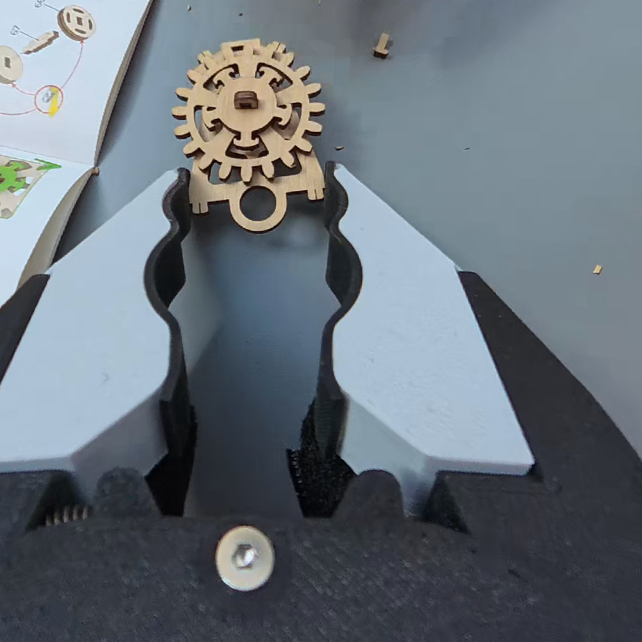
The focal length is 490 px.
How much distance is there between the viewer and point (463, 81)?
158 millimetres

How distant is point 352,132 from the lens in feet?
0.505

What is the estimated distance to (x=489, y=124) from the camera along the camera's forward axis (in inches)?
6.19

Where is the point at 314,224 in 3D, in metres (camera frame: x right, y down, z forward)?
(-0.002, -0.031, 0.151)

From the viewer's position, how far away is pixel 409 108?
0.511 feet

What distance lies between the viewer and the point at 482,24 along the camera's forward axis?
0.524 feet

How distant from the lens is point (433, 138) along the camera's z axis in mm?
156

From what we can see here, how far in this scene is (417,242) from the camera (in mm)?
103

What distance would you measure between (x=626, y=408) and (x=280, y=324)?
0.314 feet

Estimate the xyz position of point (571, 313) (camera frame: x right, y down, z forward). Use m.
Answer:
(0.070, -0.005, 0.154)

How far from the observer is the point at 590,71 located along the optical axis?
161mm

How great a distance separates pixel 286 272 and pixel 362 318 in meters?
0.066

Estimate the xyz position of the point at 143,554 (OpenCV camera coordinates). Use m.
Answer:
(-0.019, 0.023, 0.055)

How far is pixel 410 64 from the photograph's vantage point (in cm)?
15.7
